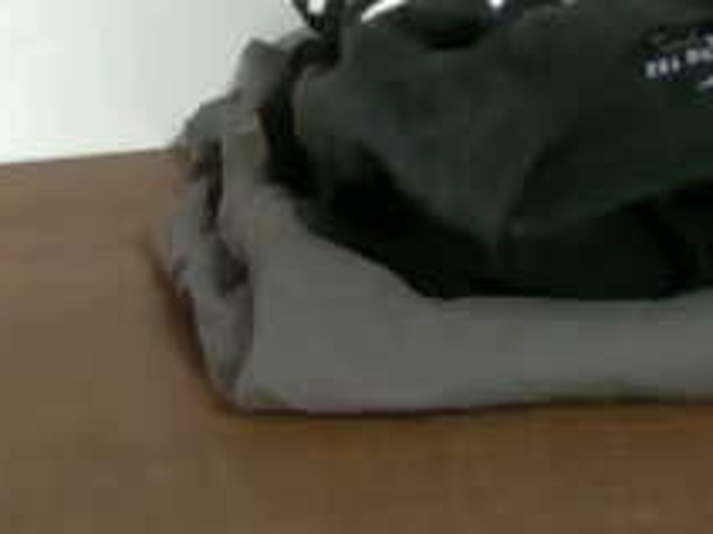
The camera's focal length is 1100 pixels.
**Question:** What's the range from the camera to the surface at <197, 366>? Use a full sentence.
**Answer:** The z-distance from the camera to the surface at <197, 366> is 427 millimetres.

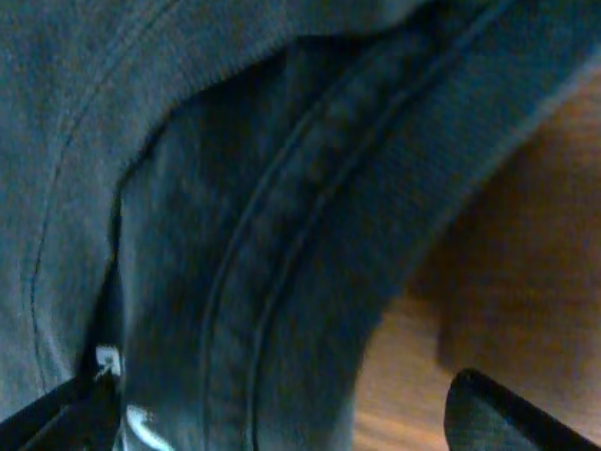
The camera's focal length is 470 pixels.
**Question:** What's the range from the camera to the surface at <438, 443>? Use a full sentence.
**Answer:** The z-distance from the camera to the surface at <438, 443> is 114 millimetres.

